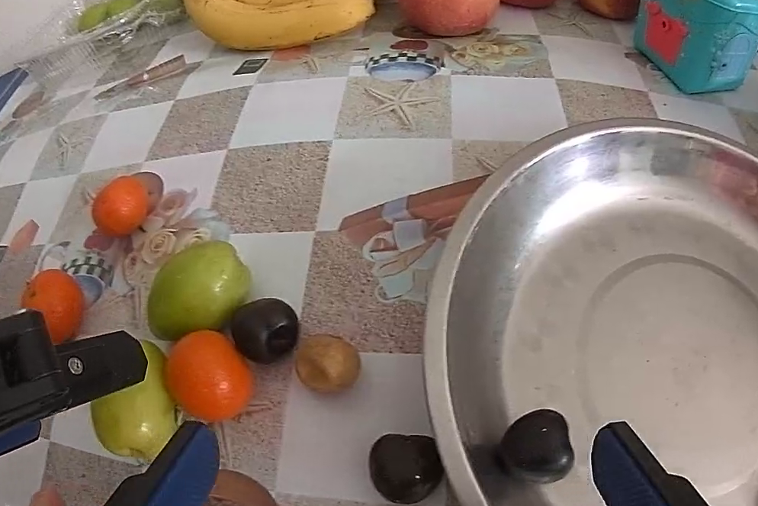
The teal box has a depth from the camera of 21 cm.
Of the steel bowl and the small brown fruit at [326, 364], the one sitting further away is the steel bowl.
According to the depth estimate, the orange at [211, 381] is 16 cm from the camera.
